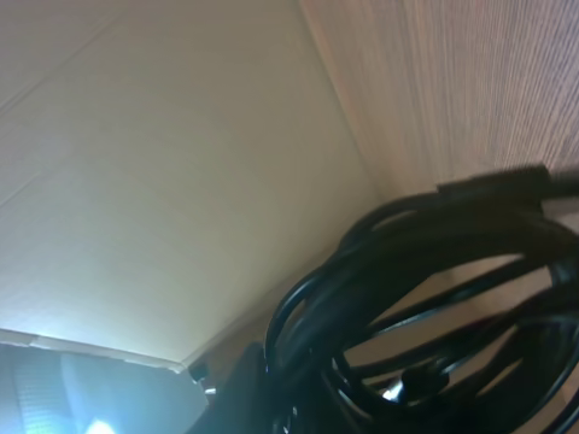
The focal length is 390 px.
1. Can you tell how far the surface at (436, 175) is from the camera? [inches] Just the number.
20.8
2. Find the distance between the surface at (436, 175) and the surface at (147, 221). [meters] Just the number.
0.475
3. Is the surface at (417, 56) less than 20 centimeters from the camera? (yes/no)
No.
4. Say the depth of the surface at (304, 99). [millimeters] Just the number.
663
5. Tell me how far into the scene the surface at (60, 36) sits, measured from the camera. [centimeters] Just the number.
41.4
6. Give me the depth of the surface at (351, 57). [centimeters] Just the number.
49.7
